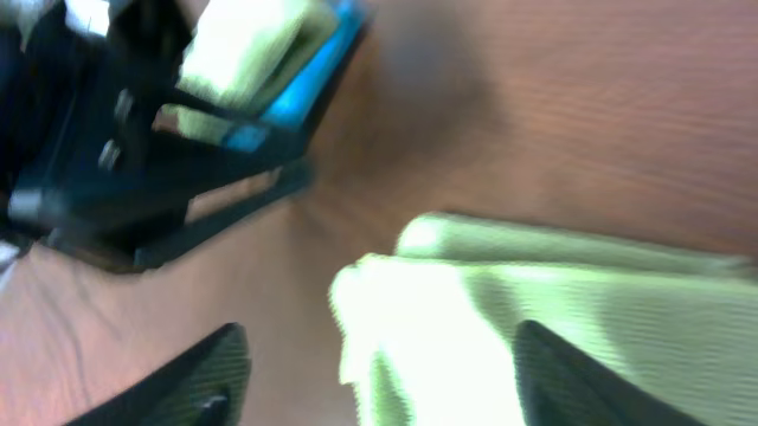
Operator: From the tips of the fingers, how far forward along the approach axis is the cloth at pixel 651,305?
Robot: Approximately 5.2 cm
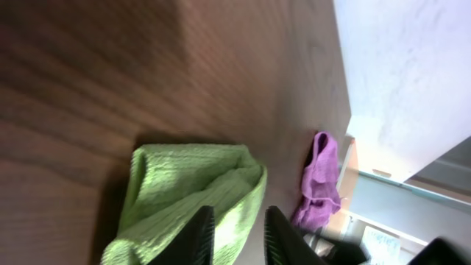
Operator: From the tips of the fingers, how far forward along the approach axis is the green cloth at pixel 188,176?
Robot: Approximately 7.0 cm
